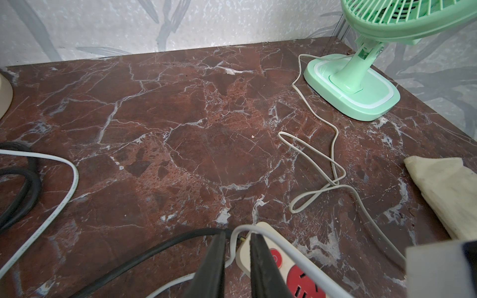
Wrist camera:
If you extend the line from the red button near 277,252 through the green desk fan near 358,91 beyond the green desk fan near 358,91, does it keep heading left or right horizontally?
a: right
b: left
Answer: a: right
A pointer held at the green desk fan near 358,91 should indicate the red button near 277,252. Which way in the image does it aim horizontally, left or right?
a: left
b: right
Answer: a: left
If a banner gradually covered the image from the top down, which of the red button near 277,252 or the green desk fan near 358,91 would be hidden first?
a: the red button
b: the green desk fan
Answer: b: the green desk fan
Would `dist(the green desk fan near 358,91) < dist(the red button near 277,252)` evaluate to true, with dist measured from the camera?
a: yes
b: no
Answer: b: no
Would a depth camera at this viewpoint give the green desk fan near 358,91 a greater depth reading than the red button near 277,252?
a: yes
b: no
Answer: a: yes
